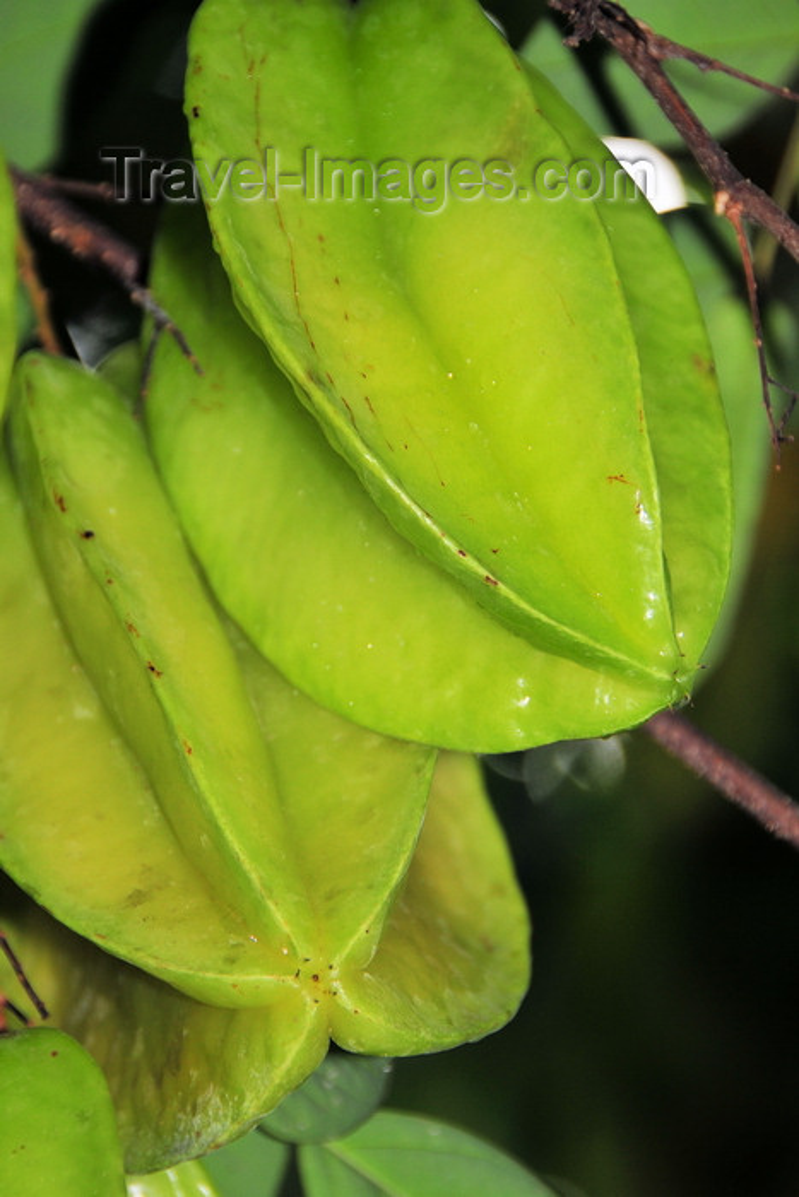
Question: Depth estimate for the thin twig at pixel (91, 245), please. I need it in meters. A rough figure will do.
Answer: Approximately 0.26 meters.

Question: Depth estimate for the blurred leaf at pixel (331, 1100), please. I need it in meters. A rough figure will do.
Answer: Approximately 0.28 meters.

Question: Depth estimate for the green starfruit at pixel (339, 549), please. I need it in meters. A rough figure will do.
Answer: Approximately 0.24 meters.

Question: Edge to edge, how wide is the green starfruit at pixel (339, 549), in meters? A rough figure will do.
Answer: Roughly 0.07 meters.

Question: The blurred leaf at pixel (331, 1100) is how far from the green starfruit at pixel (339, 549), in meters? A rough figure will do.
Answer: 0.09 meters or so.

